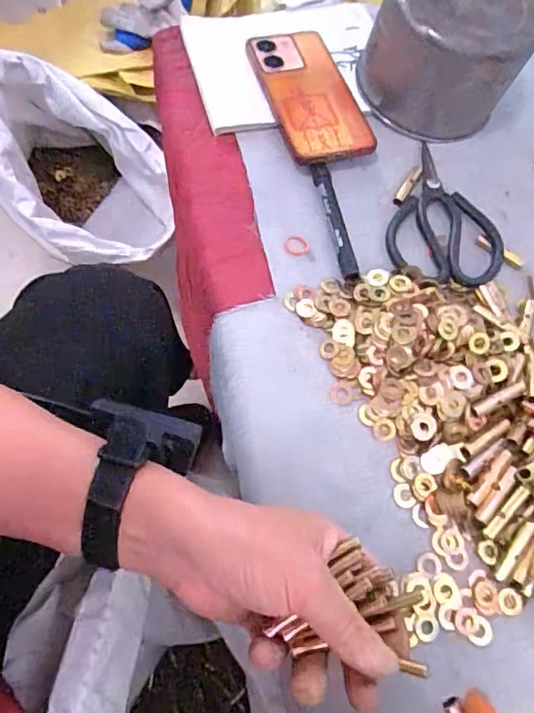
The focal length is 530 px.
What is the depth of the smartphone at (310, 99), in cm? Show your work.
Opposite edges: (282, 34), (342, 160)
Physical size across the line of sight ≈ 13.1 cm
Size in pixels = √((342 - 282)² + (160 - 34)²) = 140 px
Depth = focal length × physical size / size in pixels = 530 × 13.1 / 140 = 49.6 cm
